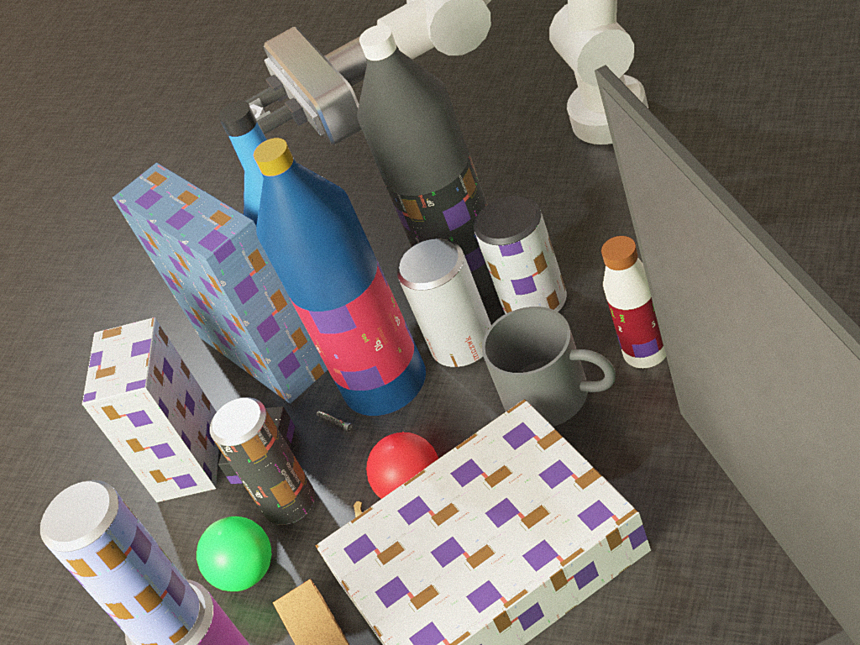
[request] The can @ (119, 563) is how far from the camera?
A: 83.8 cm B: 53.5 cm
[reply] A
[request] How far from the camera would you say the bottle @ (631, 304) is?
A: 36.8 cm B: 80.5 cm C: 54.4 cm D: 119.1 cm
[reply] D
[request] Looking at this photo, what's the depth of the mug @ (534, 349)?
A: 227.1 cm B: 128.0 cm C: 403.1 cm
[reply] B
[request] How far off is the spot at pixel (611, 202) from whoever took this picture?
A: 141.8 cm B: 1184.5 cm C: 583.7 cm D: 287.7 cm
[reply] A
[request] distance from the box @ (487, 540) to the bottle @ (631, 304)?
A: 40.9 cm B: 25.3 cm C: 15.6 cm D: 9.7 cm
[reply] B
